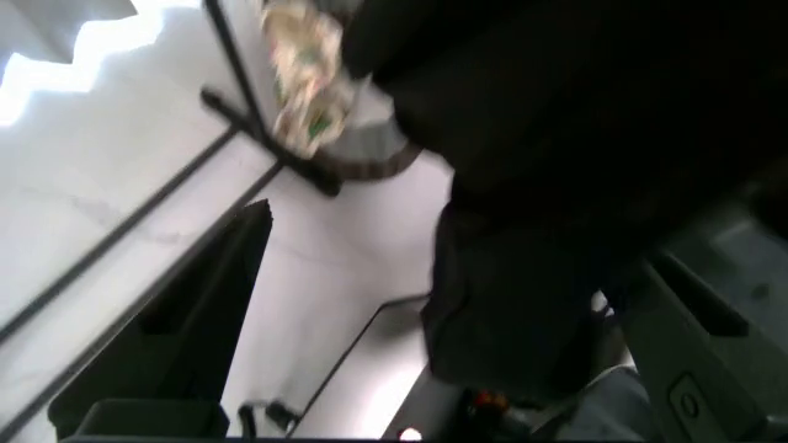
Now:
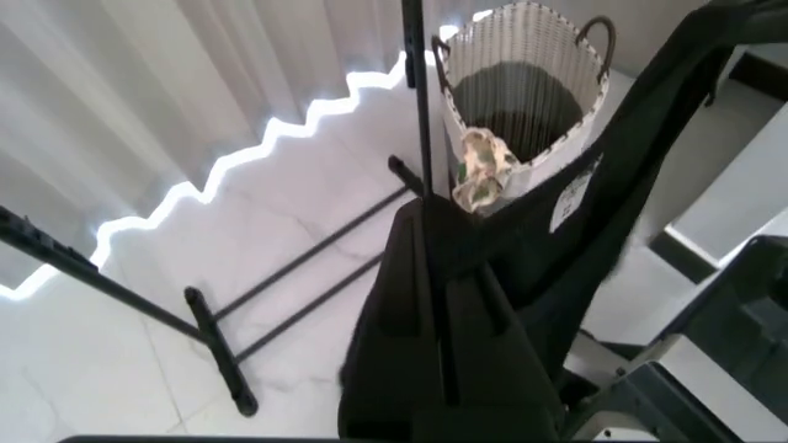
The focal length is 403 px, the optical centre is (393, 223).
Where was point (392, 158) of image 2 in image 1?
[205, 91]
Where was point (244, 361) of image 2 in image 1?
[13, 438]
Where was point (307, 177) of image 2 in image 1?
[77, 135]
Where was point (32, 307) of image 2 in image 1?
out of view
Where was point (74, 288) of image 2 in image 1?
out of view
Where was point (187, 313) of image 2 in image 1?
out of view
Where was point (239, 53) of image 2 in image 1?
out of view
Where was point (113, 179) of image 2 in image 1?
out of view
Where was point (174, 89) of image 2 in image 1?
out of view
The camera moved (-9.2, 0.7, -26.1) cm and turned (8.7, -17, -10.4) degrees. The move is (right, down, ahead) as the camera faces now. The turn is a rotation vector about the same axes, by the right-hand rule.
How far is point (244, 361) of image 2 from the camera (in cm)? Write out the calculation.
Same point in image 1: (13, 438)
Lens distortion: small
With the camera's turn undone = (13, 438) rotated by (-8.7, 17, 10.4) degrees = (145, 412)
Disparity in x = 145 - 244 = -99 px
Pixels from centre = 145 - 393 = -248 px
Depth = (focal length · move right - pixels from centre · move ahead) / disparity = (403 · (-9.2) - (-248) · (-26.1)) / (-99) = (-3707.6 - 6472.8) / (-99) = -10180.4 / (-99) = 102.8 cm
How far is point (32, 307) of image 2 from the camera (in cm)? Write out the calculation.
Same point in image 1: out of view, so can't triangulate
Depth ≈ 113.8 cm
